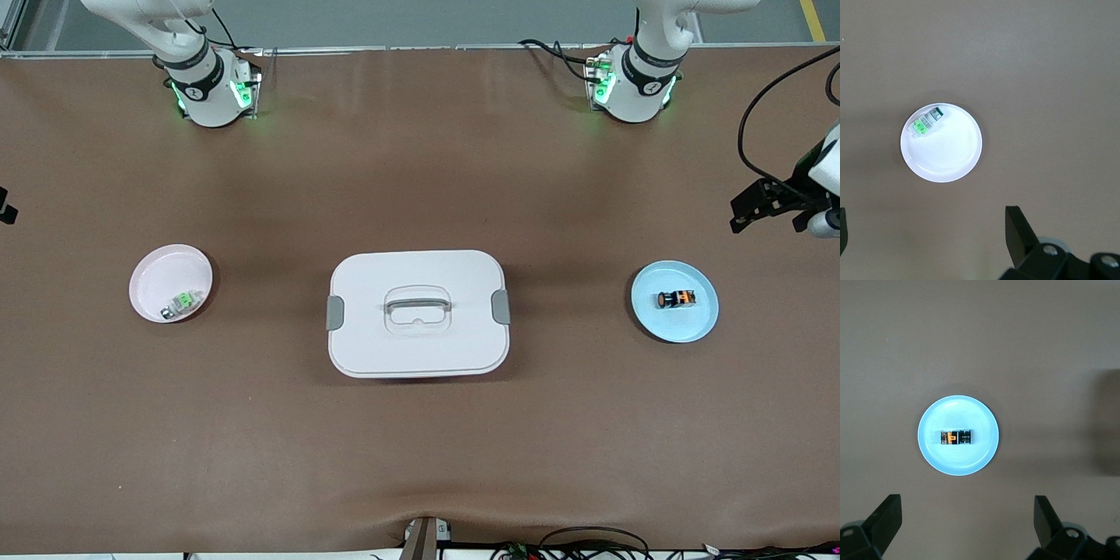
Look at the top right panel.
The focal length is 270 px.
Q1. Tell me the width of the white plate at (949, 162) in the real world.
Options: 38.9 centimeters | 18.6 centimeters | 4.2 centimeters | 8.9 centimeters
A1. 18.6 centimeters

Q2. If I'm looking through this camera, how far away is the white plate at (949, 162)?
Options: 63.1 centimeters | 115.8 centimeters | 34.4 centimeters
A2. 63.1 centimeters

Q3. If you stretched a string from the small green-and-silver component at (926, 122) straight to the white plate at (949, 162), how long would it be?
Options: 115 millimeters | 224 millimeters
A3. 115 millimeters

